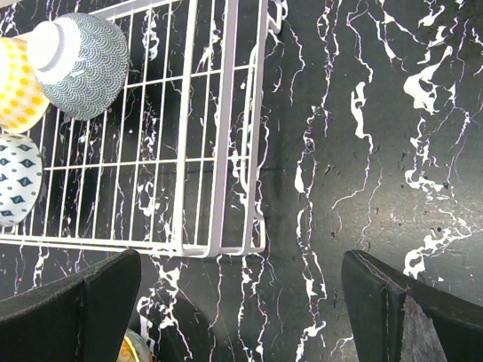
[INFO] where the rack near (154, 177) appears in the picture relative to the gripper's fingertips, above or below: above
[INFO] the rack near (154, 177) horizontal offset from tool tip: 0.111 m left
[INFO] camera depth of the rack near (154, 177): 0.404 m
